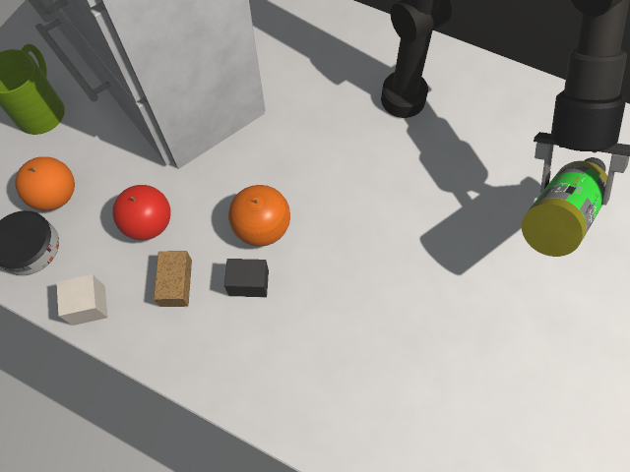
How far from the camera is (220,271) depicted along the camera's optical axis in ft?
2.624

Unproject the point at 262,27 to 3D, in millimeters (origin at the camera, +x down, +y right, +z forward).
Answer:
(-346, -87, 971)

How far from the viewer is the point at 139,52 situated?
647 millimetres

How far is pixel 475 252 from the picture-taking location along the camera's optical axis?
0.807 m

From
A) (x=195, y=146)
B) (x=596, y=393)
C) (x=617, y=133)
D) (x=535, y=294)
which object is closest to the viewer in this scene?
(x=617, y=133)

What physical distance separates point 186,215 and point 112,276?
0.130 metres

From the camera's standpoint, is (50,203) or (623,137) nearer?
(50,203)

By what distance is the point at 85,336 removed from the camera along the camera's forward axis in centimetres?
76.6

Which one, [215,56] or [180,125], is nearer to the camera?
[215,56]

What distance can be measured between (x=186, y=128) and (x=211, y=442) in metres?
0.874

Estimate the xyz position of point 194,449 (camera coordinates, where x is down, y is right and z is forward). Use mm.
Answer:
(507, -285, 1390)

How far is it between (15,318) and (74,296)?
0.927m

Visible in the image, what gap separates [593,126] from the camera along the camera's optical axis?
0.608 m

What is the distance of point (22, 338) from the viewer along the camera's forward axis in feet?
4.929

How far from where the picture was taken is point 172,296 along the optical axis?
0.750m

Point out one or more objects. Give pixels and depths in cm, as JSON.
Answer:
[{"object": "bottle", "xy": [566, 208], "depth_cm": 60.5}]

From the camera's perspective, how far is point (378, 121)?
0.894 m

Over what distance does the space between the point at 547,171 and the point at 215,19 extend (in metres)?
0.427
